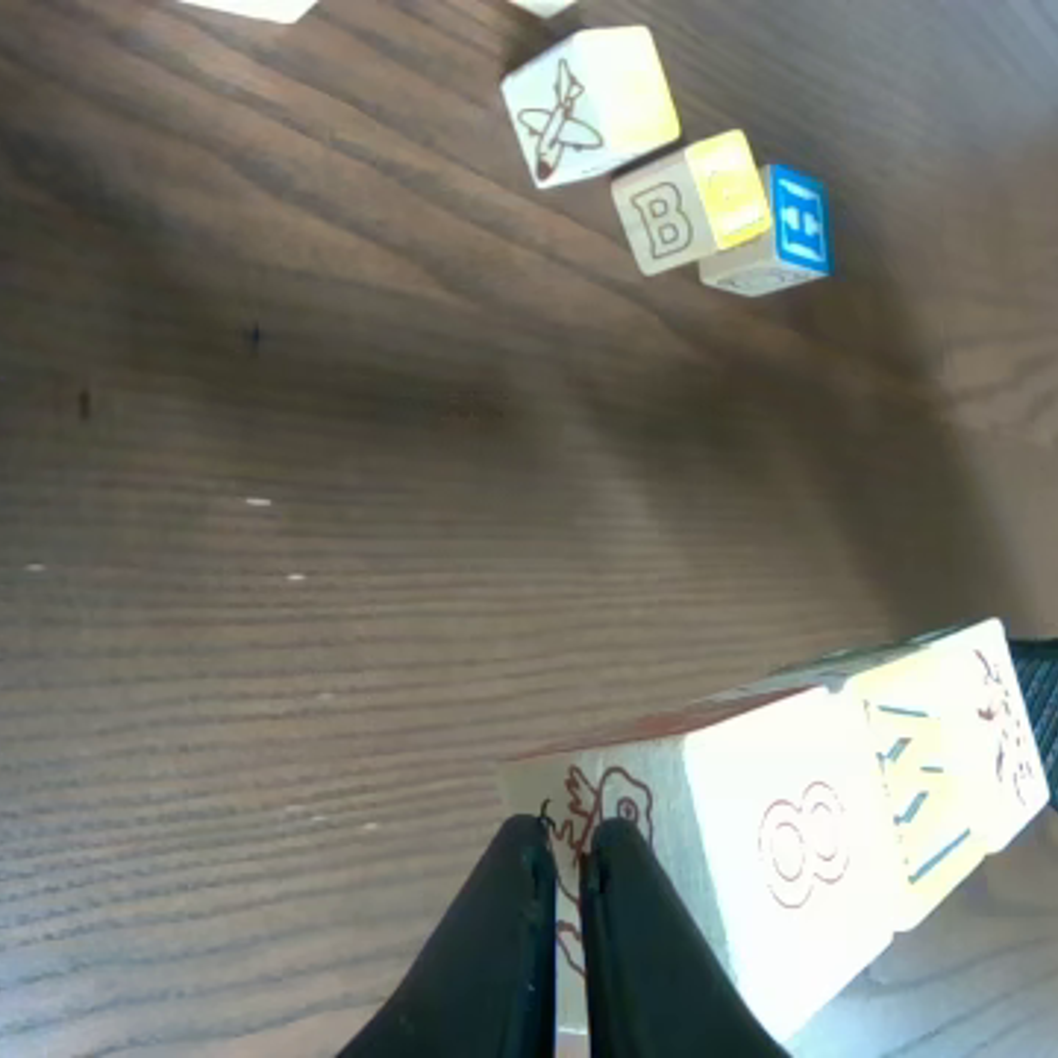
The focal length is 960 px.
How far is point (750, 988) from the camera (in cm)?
8.8
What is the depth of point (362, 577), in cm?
21.5
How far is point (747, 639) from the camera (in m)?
0.311
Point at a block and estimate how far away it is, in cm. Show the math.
Location: (586, 98)
Opposite edges: (515, 129), (665, 78)
Size in the image = sqrt((665 - 515)^2 + (129 - 78)^2) = 158 px
True size ≈ 4.1 cm
Depth = focal length * true size / size in the image = 960 * 4.1 / 158 = 24.9 cm
